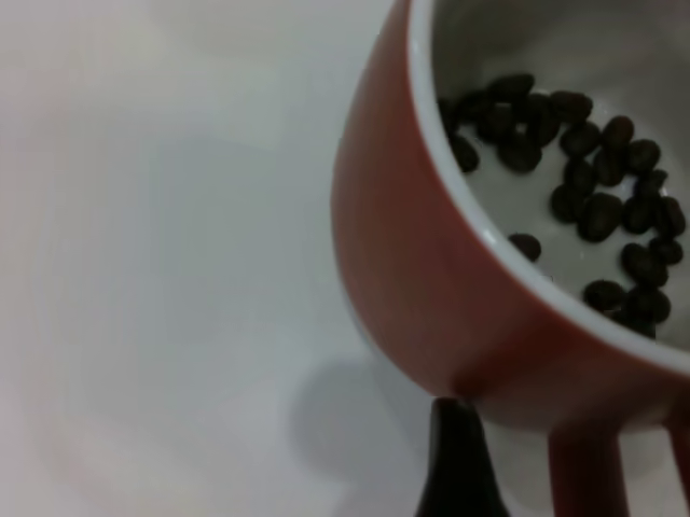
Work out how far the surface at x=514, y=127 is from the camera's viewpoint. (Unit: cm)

about 18.1 centimetres

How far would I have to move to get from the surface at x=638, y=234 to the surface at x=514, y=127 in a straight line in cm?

about 4.4 centimetres

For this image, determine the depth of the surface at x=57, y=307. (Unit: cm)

about 16.7 centimetres

